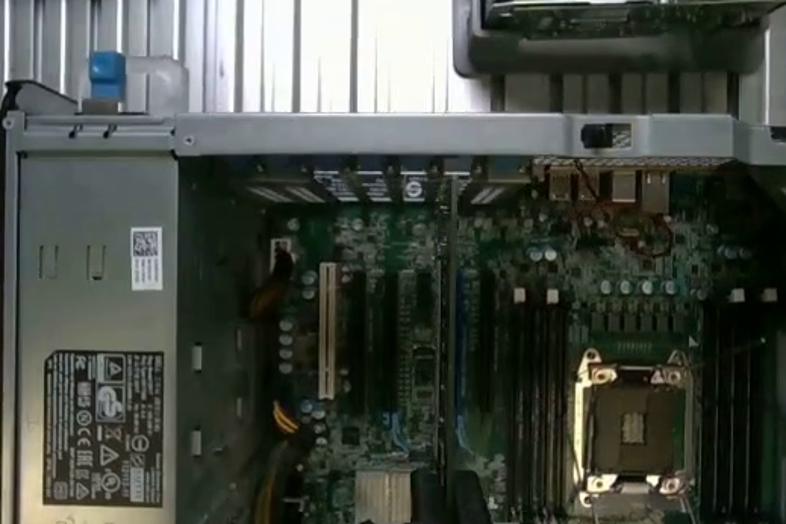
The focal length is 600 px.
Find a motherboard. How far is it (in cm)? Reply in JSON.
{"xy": [565, 332], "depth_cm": 38.5}
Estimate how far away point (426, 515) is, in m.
0.125
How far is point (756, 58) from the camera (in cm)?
40.4
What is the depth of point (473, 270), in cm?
38.9
